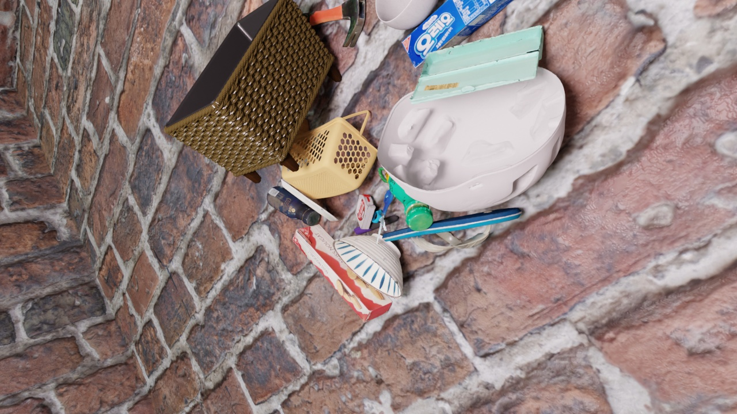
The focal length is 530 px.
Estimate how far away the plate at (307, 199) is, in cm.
117.3
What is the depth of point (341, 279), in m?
1.168
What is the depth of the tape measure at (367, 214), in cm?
111.6
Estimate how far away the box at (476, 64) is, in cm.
78.9
